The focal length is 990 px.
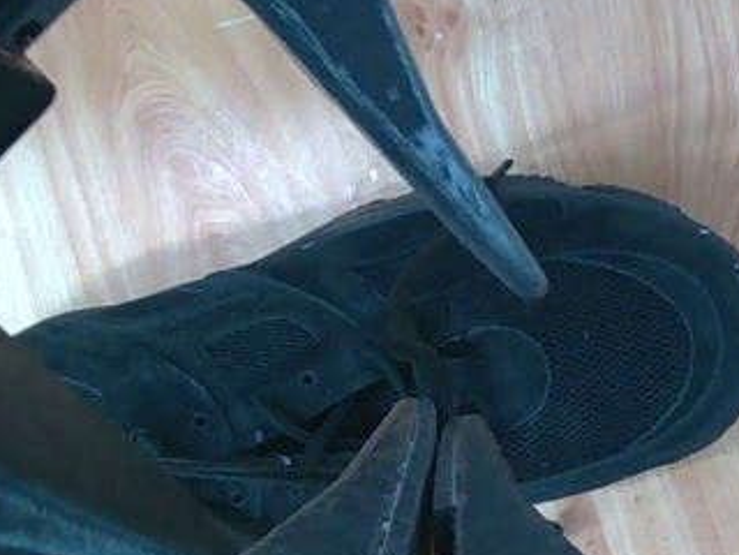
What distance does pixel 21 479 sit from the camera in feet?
0.451

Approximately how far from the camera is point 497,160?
33.1cm

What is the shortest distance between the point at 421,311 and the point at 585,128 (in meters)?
0.095

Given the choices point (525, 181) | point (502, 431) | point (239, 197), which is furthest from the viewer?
point (239, 197)

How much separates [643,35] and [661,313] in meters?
0.104

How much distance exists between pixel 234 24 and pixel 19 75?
0.208 metres

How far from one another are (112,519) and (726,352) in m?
0.171

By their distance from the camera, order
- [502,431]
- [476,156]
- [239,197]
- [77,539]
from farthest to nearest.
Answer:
[239,197] → [476,156] → [502,431] → [77,539]

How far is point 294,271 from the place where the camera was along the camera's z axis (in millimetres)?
291

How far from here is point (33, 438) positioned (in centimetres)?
15.0

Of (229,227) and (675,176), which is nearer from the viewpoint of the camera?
(675,176)

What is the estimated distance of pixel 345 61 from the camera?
0.126m

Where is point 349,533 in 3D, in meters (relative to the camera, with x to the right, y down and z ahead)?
(-0.002, 0.024, 0.095)

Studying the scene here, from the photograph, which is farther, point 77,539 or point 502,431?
point 502,431

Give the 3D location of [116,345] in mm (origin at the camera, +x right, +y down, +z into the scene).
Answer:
(-70, 19, 287)

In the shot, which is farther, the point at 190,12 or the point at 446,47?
the point at 190,12

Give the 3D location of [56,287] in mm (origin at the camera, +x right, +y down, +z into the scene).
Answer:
(-116, 4, 386)

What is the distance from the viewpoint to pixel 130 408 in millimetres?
269

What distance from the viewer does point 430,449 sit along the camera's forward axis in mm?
123

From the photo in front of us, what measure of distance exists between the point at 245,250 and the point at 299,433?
113 mm

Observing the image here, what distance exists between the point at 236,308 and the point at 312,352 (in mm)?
28

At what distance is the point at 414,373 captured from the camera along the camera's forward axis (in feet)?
0.871

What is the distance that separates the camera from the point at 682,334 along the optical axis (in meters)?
0.257
